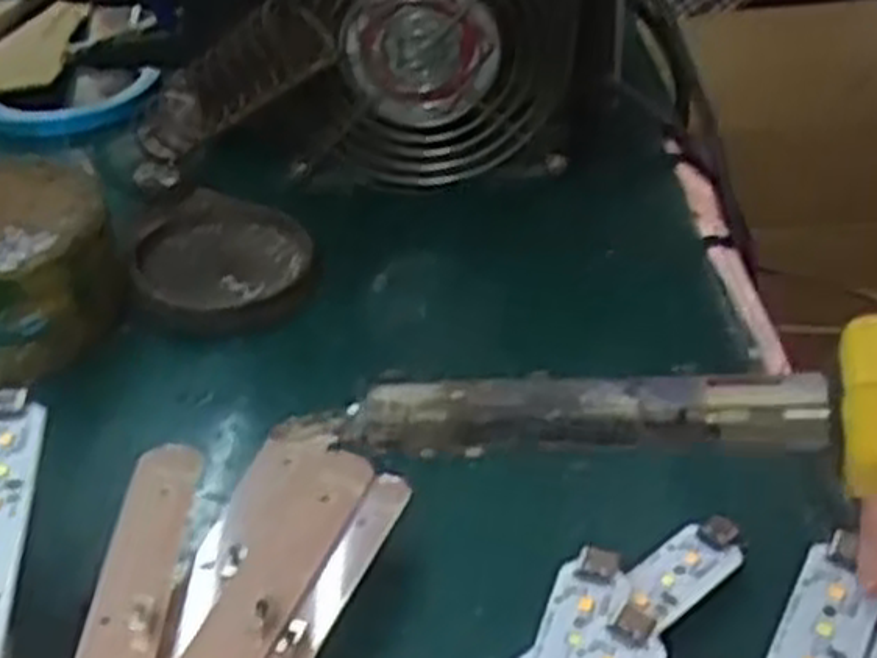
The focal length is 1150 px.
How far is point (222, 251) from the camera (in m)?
0.419
